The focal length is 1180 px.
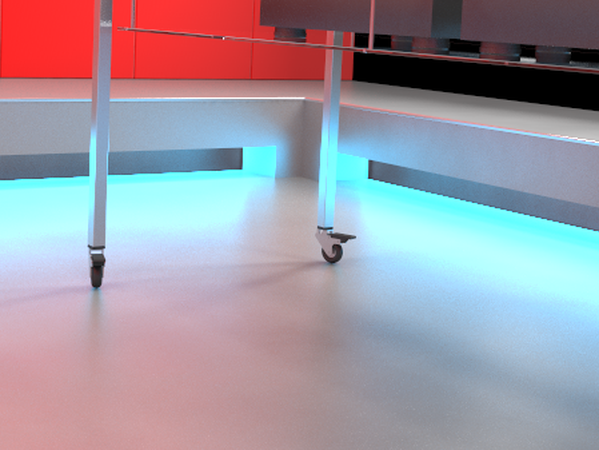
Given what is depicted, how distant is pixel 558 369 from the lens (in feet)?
5.98

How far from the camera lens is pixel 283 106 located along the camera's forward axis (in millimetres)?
3676

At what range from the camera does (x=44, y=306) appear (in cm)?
205

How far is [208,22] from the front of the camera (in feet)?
14.4

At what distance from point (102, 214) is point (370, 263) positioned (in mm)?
618

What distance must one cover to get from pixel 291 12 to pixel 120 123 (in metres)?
1.56

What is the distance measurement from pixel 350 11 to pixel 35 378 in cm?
70

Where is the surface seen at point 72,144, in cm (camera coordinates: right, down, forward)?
(-63, -22, 330)

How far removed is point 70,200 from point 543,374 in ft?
5.45

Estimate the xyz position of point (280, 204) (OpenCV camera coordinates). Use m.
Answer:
(-0.05, -0.06, 3.21)

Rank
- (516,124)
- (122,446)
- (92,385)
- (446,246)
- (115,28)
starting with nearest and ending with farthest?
(122,446), (92,385), (446,246), (516,124), (115,28)

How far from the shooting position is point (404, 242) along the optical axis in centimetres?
277

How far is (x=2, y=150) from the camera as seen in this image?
10.4ft

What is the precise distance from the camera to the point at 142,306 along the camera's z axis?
6.82ft

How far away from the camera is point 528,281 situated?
242 centimetres

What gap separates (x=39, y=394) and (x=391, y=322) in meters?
0.68

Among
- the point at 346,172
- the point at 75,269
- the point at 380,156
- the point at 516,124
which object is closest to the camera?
the point at 75,269

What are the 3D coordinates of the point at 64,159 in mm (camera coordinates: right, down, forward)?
(-694, -195, 3505)

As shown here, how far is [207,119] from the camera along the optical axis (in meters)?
3.53

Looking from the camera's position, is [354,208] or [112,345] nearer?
[112,345]

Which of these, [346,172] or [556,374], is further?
[346,172]

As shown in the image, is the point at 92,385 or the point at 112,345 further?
the point at 112,345

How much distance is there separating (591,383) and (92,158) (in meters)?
0.97
